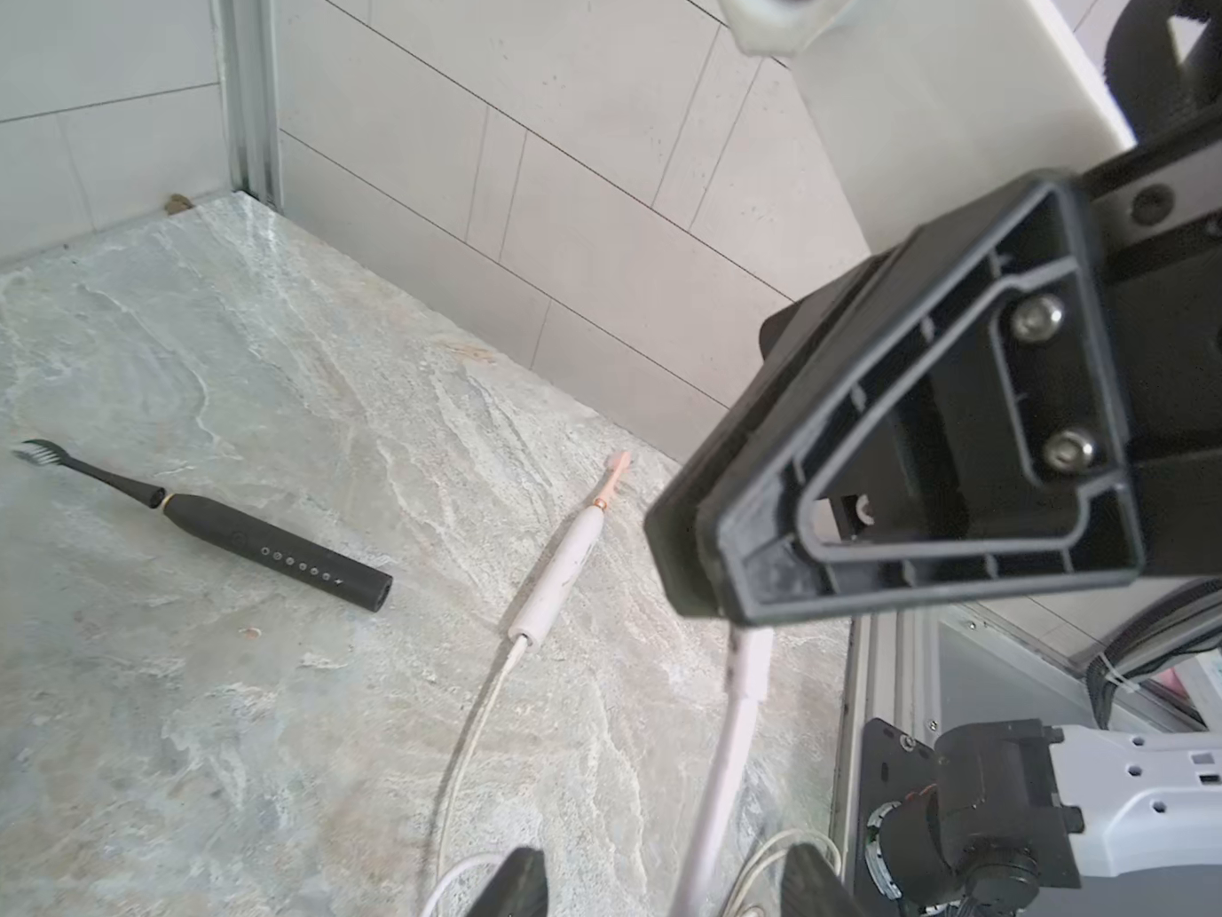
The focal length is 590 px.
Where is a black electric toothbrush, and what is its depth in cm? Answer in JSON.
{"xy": [273, 558], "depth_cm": 36.1}
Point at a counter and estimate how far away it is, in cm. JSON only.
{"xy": [72, 798], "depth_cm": 27.6}
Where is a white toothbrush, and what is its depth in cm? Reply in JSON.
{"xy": [564, 576], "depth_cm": 43.0}
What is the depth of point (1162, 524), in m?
0.10
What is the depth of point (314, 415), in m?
0.45
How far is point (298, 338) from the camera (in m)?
0.48
